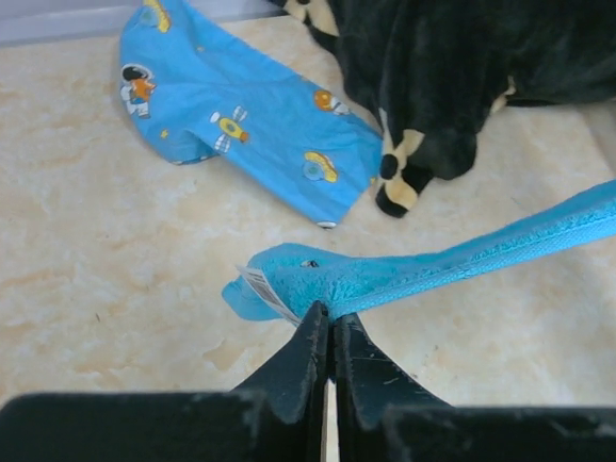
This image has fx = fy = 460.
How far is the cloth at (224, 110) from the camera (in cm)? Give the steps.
Physical size ~ 34.7 cm
Edge pixels: (120, 45), (359, 195)
Size in pixels = sqrt((359 - 120)**2 + (195 - 45)**2) = 282 px
Distance = focal length * physical size / size in pixels = 460 * 34.7 / 282 = 56.6 cm
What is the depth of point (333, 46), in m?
0.65
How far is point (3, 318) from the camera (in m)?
0.46
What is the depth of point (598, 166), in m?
0.64
